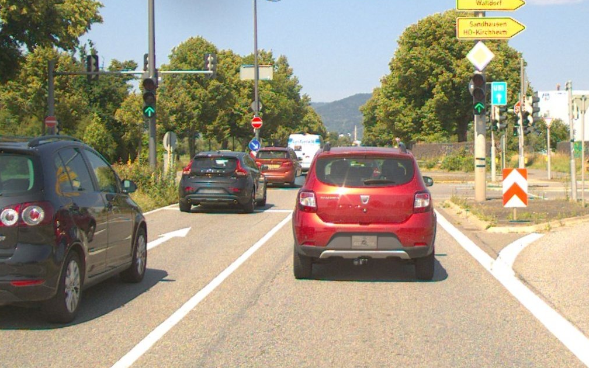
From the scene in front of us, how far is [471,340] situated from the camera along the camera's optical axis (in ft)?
25.1

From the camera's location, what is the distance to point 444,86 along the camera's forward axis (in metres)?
76.0

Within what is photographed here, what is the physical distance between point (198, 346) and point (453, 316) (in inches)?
102

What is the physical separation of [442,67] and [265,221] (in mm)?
58133

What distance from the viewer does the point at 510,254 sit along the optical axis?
13.8 metres

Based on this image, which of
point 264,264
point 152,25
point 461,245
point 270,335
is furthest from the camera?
point 152,25

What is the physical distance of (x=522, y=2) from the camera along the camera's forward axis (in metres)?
26.6

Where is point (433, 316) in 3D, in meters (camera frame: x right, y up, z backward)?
(1.30, -1.18, -8.82)

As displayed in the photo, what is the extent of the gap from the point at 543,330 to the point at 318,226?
11.1ft

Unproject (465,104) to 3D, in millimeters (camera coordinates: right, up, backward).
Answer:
(14397, 6369, -78530)

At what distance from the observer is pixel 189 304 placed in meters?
9.46

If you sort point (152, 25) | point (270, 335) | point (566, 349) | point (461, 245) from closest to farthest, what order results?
point (566, 349) < point (270, 335) < point (461, 245) < point (152, 25)

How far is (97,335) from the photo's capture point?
7.96 m

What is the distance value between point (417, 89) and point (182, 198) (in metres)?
58.2

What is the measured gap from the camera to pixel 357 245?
10643mm

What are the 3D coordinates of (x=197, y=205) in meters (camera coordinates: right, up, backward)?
(-2.26, -0.48, -22.55)

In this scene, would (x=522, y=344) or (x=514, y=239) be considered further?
(x=514, y=239)

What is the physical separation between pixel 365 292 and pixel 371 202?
0.98 metres

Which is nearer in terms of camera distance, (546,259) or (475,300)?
(475,300)

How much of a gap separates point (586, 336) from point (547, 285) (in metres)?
3.15

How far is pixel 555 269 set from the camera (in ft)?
39.7

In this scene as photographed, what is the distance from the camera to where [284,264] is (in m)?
12.9
